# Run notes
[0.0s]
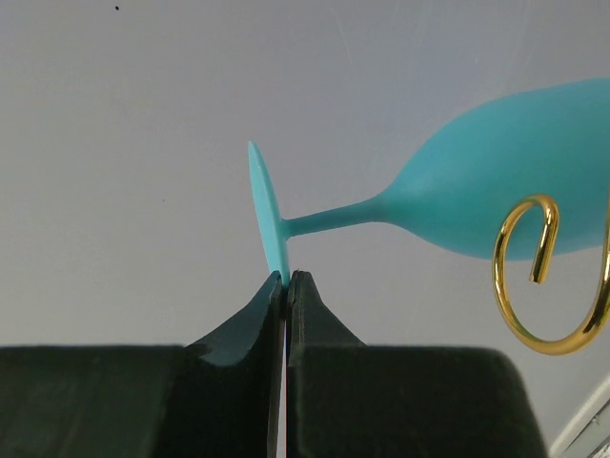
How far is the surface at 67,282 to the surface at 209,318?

13.2cm

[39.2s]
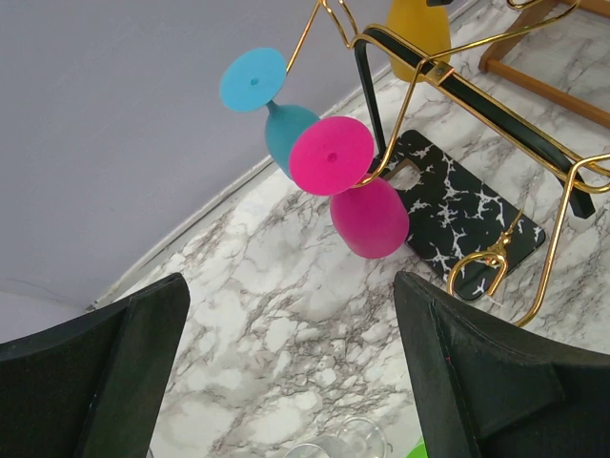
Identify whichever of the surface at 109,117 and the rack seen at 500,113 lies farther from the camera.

the surface at 109,117

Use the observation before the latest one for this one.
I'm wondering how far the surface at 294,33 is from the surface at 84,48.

13.9cm

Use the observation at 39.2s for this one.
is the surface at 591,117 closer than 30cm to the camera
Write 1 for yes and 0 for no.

0

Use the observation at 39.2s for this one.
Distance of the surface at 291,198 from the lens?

65.3cm

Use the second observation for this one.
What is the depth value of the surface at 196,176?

65.5cm

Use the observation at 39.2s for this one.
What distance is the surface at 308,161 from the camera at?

32.1cm

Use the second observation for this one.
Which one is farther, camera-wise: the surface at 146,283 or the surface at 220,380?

the surface at 146,283

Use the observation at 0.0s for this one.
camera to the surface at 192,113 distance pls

26.6cm

